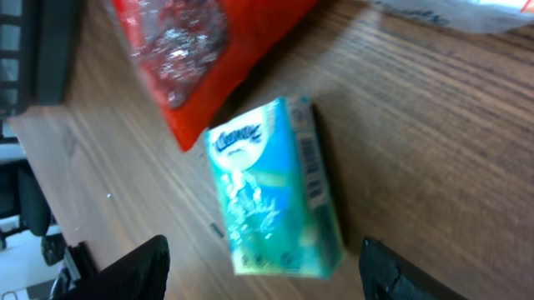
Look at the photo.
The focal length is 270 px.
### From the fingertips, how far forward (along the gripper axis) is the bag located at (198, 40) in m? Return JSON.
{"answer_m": 0.048}

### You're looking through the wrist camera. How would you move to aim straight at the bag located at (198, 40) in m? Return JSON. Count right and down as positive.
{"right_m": -0.027, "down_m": -0.066}

